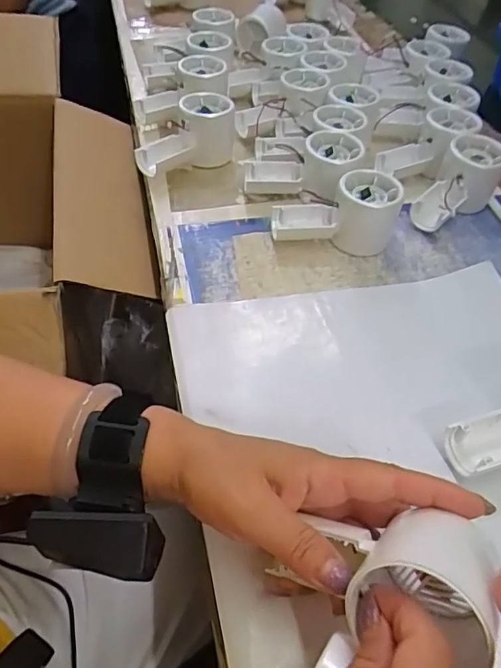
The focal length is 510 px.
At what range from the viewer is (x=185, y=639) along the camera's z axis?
0.483 metres

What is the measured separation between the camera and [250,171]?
20.41 inches

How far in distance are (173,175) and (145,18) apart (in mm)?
460

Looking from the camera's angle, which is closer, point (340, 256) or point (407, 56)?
point (340, 256)

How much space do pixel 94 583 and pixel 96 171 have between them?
48.6 centimetres

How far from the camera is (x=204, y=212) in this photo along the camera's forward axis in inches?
20.07

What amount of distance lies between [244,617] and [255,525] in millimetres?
74

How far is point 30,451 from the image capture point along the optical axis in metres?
0.292

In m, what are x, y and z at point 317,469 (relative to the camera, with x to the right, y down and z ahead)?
(0.034, 0.068, 0.258)

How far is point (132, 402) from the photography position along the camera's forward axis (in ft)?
0.983

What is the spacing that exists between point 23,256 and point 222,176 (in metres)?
0.366

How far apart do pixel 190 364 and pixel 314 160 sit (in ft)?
0.805

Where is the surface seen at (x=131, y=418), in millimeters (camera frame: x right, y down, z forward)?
(-66, 47, 288)

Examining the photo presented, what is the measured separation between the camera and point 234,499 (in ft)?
0.805

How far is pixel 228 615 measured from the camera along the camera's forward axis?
0.912ft

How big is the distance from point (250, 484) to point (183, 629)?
12.52 inches

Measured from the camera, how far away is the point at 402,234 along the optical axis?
50.3 cm

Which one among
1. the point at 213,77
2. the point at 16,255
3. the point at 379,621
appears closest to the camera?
the point at 379,621

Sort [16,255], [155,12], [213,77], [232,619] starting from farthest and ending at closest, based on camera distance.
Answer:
[155,12]
[16,255]
[213,77]
[232,619]

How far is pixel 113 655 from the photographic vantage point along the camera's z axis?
43.5 cm

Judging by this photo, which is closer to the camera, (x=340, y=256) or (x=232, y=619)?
(x=232, y=619)

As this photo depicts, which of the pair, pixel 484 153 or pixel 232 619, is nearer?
pixel 232 619

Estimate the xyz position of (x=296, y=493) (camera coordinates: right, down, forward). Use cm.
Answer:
(2.3, 8.0, 25.7)
